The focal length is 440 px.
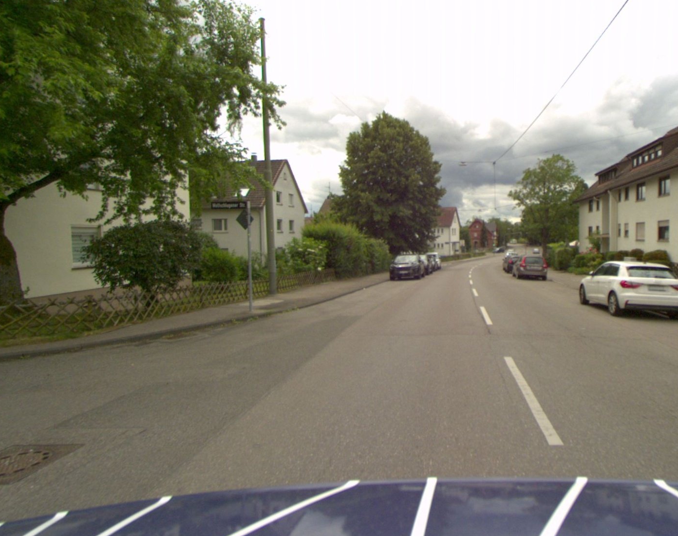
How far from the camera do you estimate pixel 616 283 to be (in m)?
9.76

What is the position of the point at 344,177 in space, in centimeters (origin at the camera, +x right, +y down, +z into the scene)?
(100, -879, 4357)

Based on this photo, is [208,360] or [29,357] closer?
[208,360]

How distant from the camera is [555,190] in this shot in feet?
148

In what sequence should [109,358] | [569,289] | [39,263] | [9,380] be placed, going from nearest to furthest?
[9,380]
[109,358]
[569,289]
[39,263]

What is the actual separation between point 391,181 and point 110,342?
41147 millimetres

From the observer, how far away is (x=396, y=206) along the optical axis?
4223cm

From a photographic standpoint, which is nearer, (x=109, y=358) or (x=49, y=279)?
(x=109, y=358)

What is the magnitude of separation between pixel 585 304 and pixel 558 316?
2673mm

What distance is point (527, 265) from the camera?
25040mm

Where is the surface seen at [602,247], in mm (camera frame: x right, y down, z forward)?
(19370, -1435, 29118)

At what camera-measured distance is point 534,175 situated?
5047 centimetres

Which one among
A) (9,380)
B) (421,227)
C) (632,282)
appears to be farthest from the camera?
(421,227)

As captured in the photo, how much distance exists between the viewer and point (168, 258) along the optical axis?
1239 cm

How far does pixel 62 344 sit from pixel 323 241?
16.5 meters

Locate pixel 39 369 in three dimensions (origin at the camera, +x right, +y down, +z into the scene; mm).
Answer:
(-4556, 1591, 8307)

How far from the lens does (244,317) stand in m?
12.5

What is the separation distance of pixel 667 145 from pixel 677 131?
1081 mm

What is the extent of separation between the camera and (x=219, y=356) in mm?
8183

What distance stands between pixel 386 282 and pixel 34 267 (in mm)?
14758

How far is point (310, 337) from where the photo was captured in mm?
9459

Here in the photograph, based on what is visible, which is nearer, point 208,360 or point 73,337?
point 208,360

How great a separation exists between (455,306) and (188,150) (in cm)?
958
